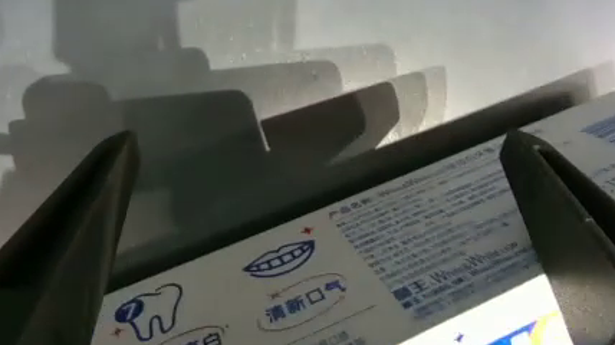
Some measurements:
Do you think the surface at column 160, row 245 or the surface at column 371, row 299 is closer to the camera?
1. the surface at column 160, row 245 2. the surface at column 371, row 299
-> 2
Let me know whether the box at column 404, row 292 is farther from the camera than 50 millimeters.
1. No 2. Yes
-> 2
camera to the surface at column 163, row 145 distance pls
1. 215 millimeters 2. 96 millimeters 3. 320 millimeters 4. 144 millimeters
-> 4
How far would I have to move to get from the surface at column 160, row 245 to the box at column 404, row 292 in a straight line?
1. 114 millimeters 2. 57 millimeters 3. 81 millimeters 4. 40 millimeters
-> 3
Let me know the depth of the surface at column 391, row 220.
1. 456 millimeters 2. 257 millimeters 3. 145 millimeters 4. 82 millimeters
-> 3
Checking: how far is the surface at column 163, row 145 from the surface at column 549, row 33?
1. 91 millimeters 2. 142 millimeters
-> 2
